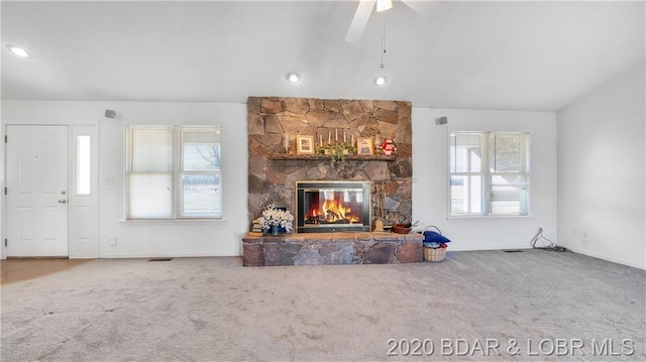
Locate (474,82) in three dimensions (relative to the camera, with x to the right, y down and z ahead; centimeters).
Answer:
(223, -145, 376)

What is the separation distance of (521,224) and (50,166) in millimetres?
7709

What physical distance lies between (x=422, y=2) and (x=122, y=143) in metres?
4.44

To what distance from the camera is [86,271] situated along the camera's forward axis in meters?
3.36

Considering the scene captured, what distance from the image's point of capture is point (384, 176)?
4.19 meters

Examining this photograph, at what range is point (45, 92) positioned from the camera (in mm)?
3721

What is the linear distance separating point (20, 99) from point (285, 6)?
436 centimetres

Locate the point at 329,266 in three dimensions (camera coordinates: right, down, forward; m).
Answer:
(0.09, 1.18, 3.52)

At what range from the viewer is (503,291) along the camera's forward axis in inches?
106

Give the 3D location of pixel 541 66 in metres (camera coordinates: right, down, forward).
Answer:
(2.96, -1.56, 3.47)

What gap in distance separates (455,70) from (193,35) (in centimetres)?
336

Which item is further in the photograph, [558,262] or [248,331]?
[558,262]

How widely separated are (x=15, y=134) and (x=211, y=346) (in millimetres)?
4780

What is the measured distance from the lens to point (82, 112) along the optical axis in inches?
156

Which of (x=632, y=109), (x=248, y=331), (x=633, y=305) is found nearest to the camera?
(x=248, y=331)

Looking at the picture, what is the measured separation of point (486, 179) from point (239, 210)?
4238 millimetres

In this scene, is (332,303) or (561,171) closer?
(332,303)

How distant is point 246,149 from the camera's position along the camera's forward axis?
4078 millimetres

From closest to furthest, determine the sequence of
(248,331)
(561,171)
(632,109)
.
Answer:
(248,331) → (632,109) → (561,171)

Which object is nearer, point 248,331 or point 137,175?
point 248,331

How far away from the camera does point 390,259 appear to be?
368 cm

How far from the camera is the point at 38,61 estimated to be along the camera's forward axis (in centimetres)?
316

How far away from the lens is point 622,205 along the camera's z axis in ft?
12.0
